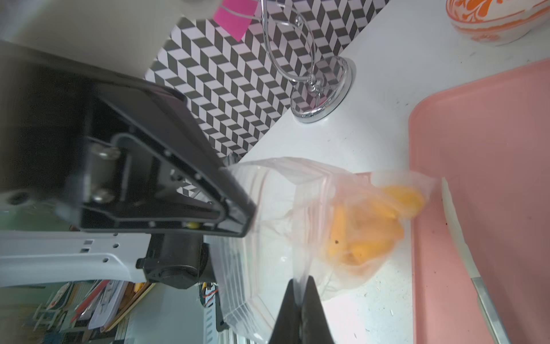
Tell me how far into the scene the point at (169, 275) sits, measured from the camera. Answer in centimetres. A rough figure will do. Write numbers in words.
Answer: Twenty-seven centimetres.
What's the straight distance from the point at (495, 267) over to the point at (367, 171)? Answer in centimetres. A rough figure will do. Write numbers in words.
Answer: Fifteen centimetres.
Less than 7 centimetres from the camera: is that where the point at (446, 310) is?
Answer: No.
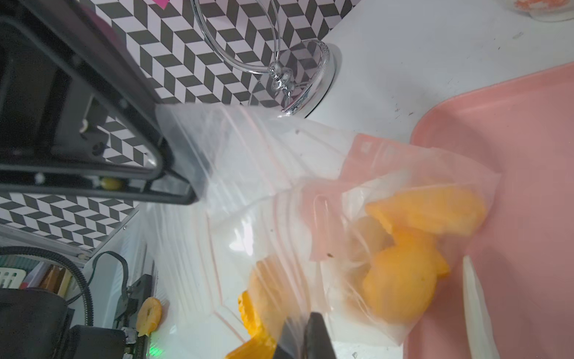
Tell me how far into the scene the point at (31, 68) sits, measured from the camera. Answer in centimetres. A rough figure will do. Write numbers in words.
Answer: Eight centimetres.
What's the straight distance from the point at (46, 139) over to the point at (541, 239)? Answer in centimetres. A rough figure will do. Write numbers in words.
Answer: Twenty-three centimetres.
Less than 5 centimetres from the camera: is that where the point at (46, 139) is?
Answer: No.
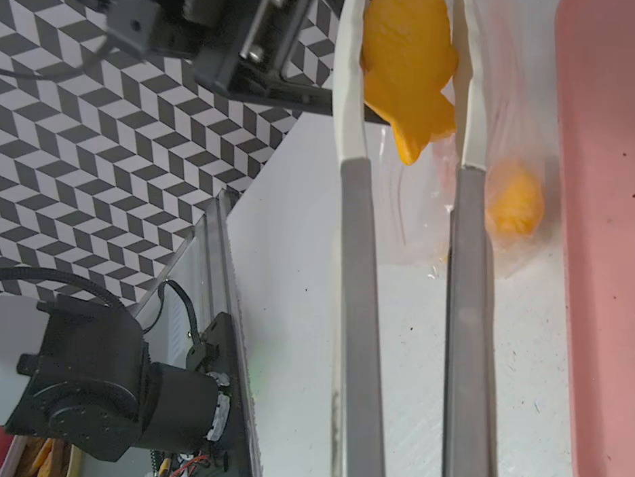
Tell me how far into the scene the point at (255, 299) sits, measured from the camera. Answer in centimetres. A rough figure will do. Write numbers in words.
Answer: Forty-four centimetres.
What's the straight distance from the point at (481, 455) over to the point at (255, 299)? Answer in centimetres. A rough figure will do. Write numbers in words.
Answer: Thirty-seven centimetres.
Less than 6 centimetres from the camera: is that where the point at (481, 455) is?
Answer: No.
